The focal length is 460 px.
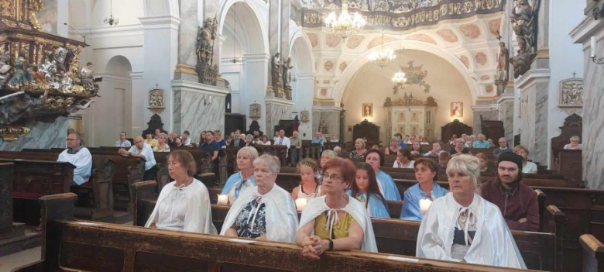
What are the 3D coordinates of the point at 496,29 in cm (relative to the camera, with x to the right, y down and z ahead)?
(977, -532, 2306)

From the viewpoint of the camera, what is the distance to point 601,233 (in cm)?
488

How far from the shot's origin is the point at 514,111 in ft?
51.1

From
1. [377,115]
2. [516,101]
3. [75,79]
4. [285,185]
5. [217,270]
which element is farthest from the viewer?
[377,115]

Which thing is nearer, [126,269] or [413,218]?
[126,269]

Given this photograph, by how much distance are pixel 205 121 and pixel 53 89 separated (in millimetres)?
6186

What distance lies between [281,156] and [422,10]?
48.8ft

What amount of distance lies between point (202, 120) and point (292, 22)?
9.78 meters

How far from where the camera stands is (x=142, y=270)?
2861 mm

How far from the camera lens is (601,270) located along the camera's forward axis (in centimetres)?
211

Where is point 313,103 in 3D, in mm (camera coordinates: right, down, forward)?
(670, -1941, 27438)

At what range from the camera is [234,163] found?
1159 centimetres

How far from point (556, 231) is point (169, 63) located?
40.2 ft

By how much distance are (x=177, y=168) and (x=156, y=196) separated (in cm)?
509

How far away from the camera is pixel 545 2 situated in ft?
33.0

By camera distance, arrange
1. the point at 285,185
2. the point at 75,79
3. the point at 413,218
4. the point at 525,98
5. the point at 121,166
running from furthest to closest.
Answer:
the point at 525,98 → the point at 75,79 → the point at 121,166 → the point at 285,185 → the point at 413,218

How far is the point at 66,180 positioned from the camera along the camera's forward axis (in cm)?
612

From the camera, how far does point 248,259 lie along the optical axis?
101 inches

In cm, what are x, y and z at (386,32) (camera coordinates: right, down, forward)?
(485, -589, 2630)

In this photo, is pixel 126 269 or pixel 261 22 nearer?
pixel 126 269

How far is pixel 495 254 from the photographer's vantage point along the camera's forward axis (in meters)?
2.80

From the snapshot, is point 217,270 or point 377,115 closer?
point 217,270
